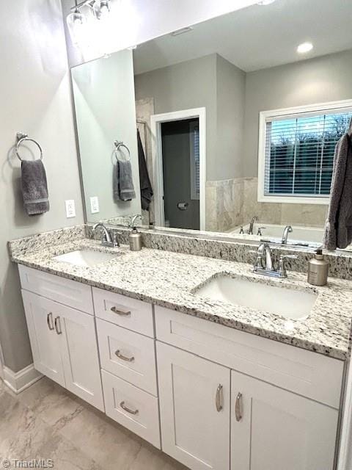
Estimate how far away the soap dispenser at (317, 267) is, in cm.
114.1
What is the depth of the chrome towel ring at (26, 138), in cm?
167.9
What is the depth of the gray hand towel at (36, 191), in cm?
168.8
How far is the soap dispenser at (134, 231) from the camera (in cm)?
177.1
